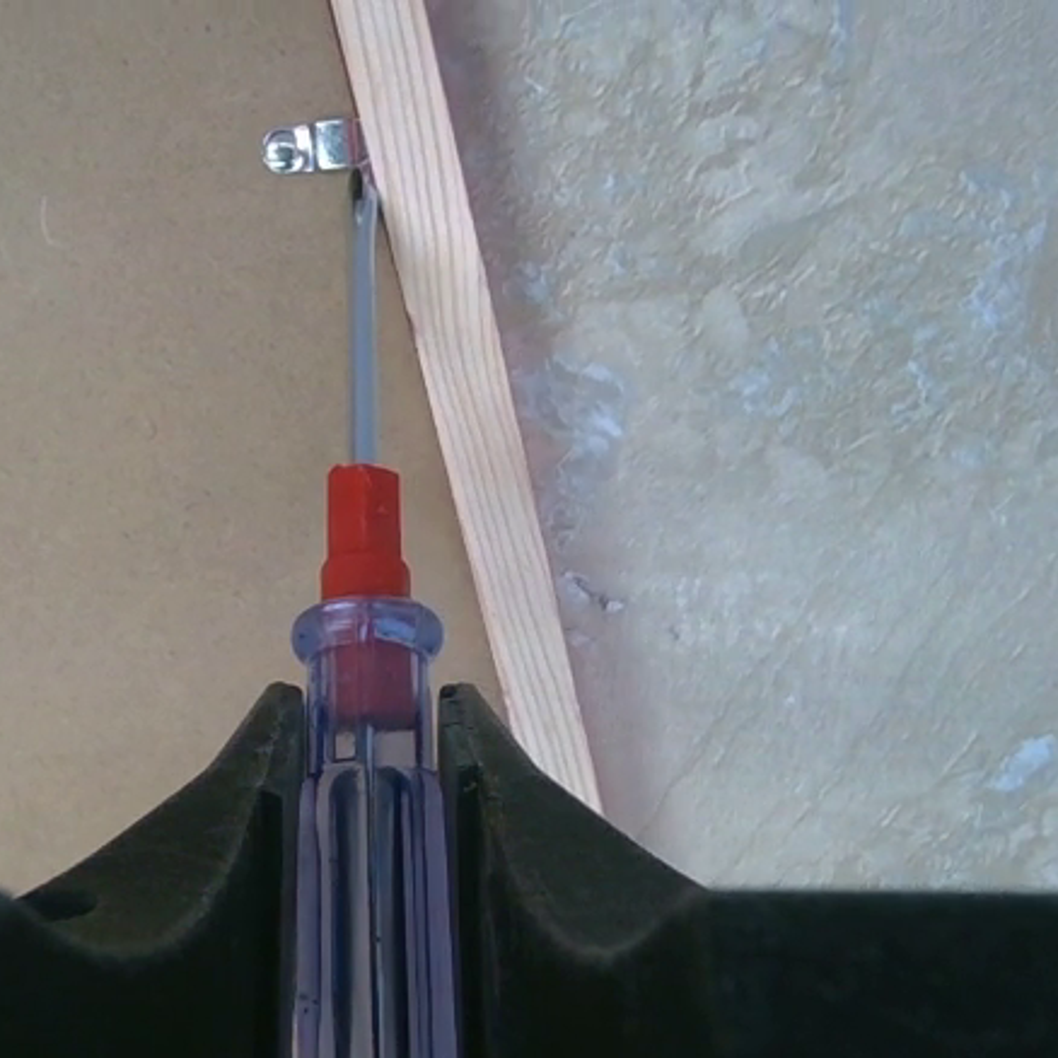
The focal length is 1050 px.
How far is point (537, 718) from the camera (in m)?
0.212
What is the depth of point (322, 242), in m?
0.191
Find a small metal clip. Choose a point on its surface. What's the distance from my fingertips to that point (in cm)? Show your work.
Where the fingertips would meet: pixel (375, 704), depth ≈ 15.0 cm
Small metal clip: pixel (320, 146), depth ≈ 18.4 cm
Ahead = object depth − fingertip depth = 18.4 − 15.0 = 3.4 cm
Right of the fingertips ≈ -1.0 cm
Down from the fingertips ≈ -9.4 cm
Distance = √(ahead² + right² + down²) = √(3.4² + (-1.0)² + (-9.4)²) = 10.0 cm
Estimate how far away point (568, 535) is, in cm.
21.2
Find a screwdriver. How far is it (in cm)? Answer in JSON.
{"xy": [378, 1001], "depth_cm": 10.5}
